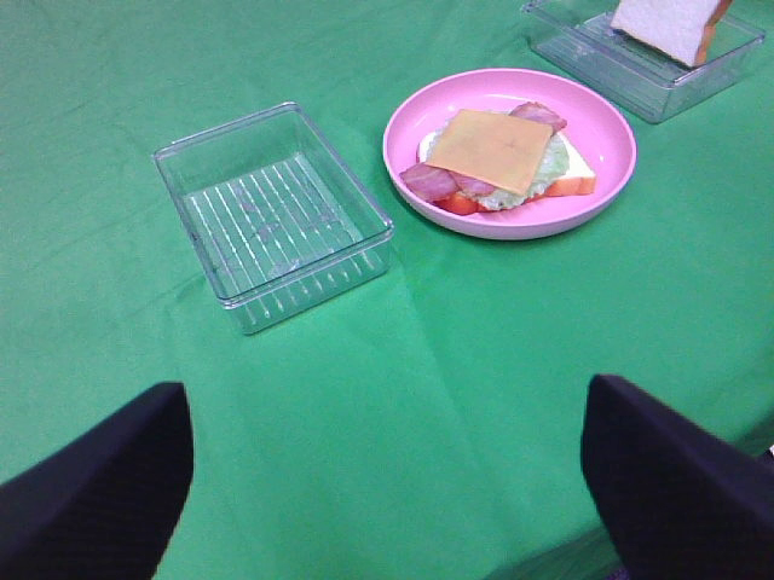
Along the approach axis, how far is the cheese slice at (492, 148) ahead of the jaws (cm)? 40.0cm.
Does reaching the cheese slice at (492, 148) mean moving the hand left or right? Right!
